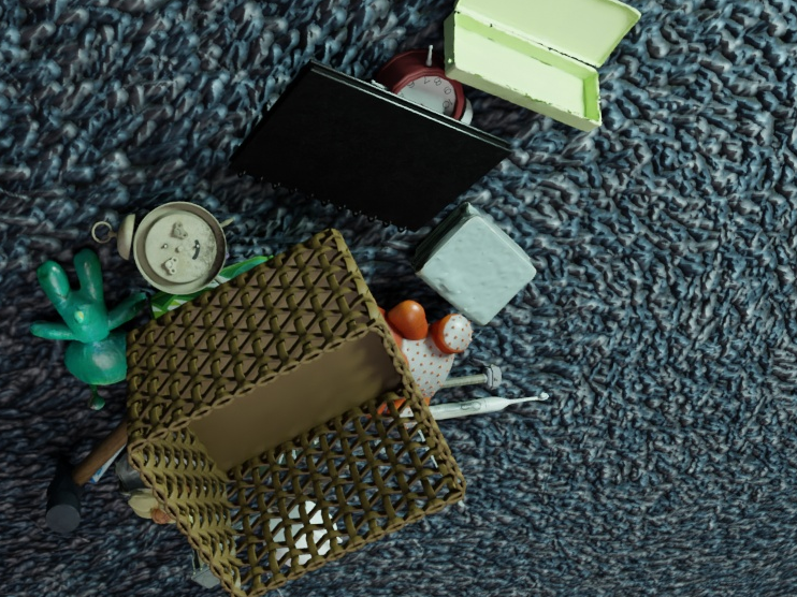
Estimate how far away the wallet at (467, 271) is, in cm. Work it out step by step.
Edges: (435, 226), (508, 302)
Physical span ≈ 12.0 cm
Span in pixels = √((508 − 435)² + (302 − 226)²) = 105 px
Focal length ≈ 990 px
Depth = focal length × physical span / span in pixels = 990 × 12.0 / 105 = 113.1 cm
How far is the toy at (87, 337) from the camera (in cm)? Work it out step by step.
Edges: (83, 249), (98, 409)
Physical span ≈ 17.5 cm
Span in pixels = √((98 − 83)² + (409 − 249)²) = 161 px
Depth = focal length × physical span / span in pixels = 990 × 17.5 / 161 = 107.6 cm
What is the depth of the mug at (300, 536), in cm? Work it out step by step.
Edges: (273, 556), (335, 525)
Physical span ≈ 9.7 cm
Span in pixels = √((335 − 273)² + (556 − 525)²) = 69 px
Depth = focal length × physical span / span in pixels = 990 × 9.7 / 69 = 139.2 cm
